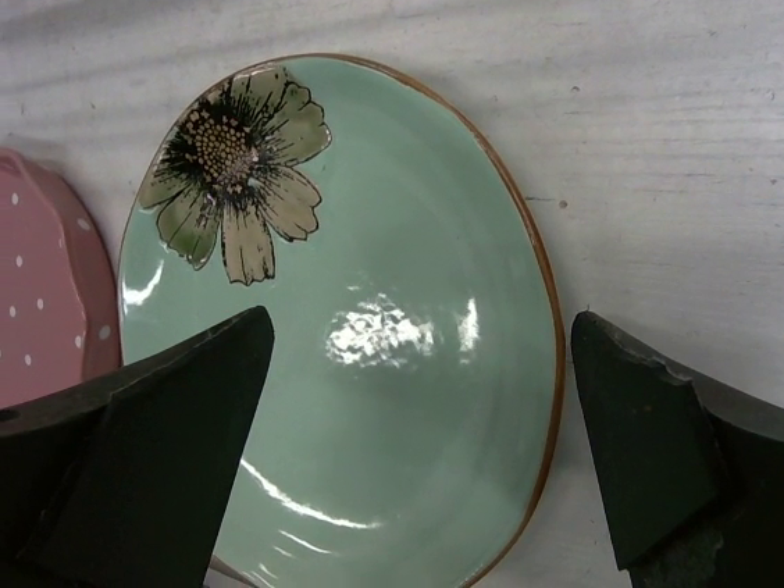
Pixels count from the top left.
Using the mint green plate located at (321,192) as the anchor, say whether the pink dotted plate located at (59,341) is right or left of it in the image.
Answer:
left
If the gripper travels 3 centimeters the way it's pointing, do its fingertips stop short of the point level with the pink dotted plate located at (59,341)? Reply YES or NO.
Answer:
YES.
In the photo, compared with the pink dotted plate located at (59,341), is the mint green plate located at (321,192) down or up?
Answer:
up
